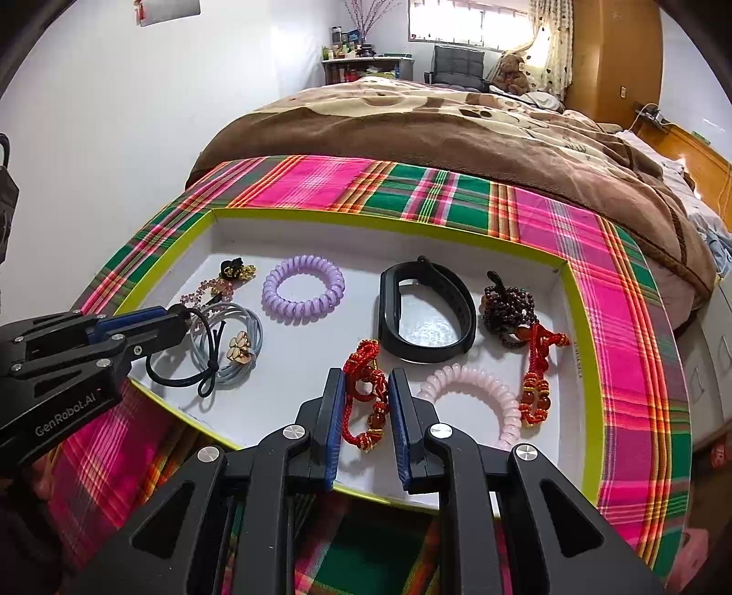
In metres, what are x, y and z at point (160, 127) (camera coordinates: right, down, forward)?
(-1.019, -0.899, 0.915)

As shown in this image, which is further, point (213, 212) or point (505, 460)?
point (213, 212)

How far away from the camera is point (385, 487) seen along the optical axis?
10.5 centimetres

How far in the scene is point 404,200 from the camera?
0.251 m

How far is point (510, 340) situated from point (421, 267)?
69 millimetres

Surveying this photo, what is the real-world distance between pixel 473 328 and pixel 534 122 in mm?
1026

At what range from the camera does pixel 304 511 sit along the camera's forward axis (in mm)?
99

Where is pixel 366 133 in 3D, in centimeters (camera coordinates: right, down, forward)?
(0.6, -41.3, 58.1)

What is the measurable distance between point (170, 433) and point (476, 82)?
8.907ft

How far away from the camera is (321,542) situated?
0.090 metres

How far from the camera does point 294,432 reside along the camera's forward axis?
0.076 metres

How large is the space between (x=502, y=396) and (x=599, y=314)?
11.9 cm

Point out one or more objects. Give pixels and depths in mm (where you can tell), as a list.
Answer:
- black wristband (425, 311): 164 mm
- flower (237, 341): 141 mm
- red knotted cord bracelet (363, 396)
- pink coil tie (476, 393)
- purple coil tie (303, 288)

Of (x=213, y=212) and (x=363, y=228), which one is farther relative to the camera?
(x=213, y=212)

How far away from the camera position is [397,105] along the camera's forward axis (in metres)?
0.722

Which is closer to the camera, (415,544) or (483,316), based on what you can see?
(415,544)

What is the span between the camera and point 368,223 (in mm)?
181

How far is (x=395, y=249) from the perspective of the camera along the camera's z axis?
18.5 centimetres
